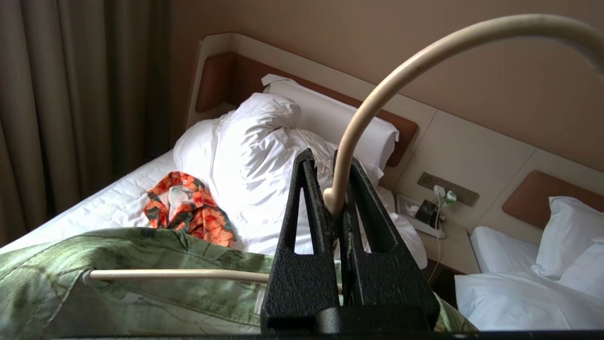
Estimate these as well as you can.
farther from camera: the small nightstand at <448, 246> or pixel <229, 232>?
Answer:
The small nightstand at <448, 246>
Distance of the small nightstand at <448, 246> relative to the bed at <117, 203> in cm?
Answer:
164 cm
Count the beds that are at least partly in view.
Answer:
There are two beds in view.
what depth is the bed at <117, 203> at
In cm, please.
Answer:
113 cm
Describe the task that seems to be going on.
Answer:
The gripper seems to be handling a green patterned garment on a hanger, perhaps to hang it up or take it off.
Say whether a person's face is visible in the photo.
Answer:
No, no face is visible.
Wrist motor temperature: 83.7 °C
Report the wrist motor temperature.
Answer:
The wrist motor temperature is 83.7 °C.
